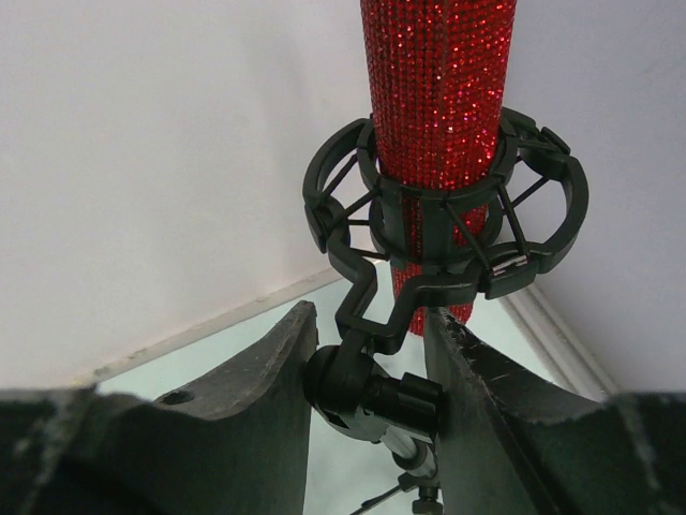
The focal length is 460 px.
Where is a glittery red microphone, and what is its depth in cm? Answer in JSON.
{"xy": [437, 40], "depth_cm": 10.7}
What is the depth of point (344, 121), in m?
0.463
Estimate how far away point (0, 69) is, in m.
0.326
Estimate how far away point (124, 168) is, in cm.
41.0
